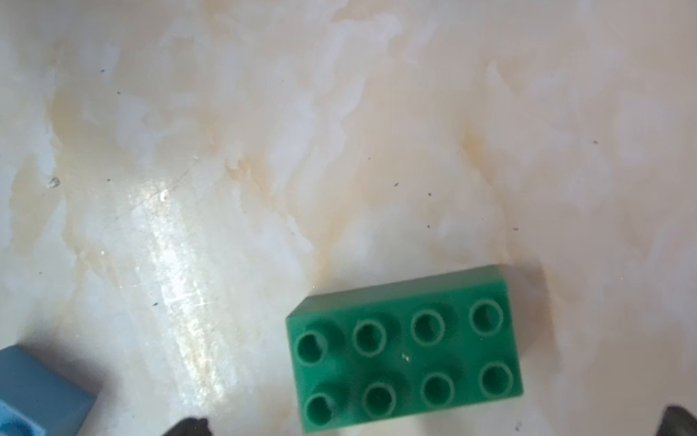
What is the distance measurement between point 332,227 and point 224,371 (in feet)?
0.185

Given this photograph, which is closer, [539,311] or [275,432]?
[539,311]

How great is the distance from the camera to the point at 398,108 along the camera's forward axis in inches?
5.74

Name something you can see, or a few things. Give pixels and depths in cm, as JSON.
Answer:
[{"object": "green brick", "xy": [403, 348], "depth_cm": 13.3}]

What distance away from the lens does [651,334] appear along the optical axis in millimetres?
136

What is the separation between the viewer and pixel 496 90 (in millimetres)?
139

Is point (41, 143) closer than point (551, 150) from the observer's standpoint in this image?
No

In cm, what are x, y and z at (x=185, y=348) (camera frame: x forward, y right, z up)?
(16.6, -5.1, -3.9)

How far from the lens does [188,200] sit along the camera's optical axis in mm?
161

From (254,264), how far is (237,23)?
7.3 centimetres

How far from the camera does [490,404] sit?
14.8 cm

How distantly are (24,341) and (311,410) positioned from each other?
103 mm

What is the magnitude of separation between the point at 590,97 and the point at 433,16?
2.20 inches

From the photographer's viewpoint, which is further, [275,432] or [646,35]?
[275,432]

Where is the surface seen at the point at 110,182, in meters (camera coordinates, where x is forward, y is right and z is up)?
(0.166, -0.075, 0.012)

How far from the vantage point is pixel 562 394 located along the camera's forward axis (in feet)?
0.470

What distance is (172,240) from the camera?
16.4cm

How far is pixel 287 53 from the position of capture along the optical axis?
0.151 meters
